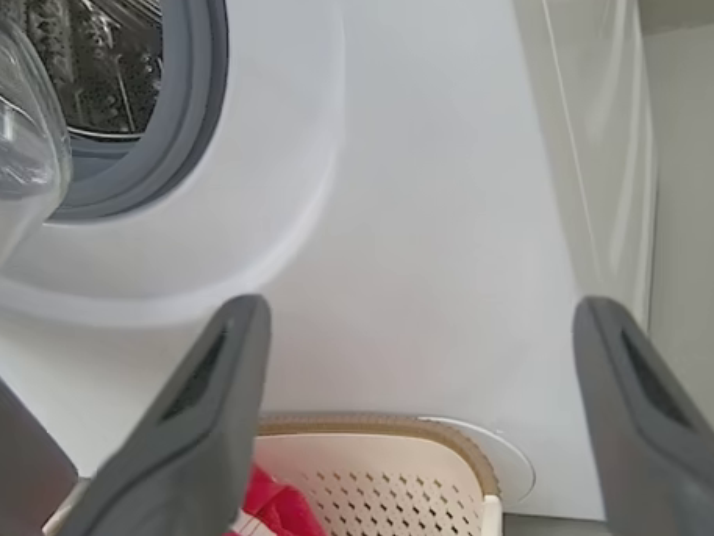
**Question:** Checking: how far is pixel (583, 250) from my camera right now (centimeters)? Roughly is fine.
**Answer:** 37 cm

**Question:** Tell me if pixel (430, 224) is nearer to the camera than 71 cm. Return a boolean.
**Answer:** true

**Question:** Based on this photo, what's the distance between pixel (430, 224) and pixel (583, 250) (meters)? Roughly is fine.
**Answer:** 0.08 m

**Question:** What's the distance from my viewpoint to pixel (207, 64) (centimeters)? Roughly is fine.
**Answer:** 37 cm

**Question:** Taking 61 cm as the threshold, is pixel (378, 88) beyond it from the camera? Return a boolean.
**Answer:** false

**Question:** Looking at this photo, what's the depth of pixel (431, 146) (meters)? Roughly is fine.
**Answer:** 0.34 m

